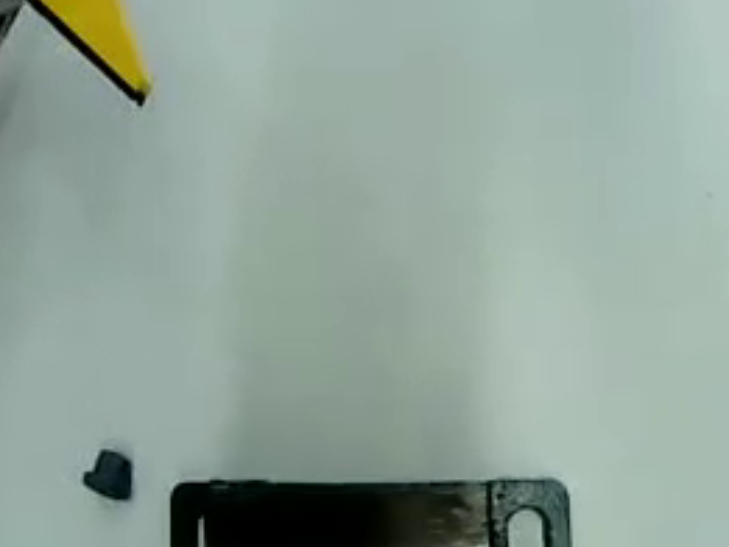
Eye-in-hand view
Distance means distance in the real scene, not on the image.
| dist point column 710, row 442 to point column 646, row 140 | 0.13 metres. |
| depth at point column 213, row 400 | 0.21 metres. |
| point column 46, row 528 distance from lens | 0.20 metres. |
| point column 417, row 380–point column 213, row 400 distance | 0.08 metres. |
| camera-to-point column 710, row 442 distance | 0.18 metres. |
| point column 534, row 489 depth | 0.18 metres. |
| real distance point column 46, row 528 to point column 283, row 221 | 0.16 metres. |
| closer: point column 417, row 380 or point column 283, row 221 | Point column 417, row 380. |
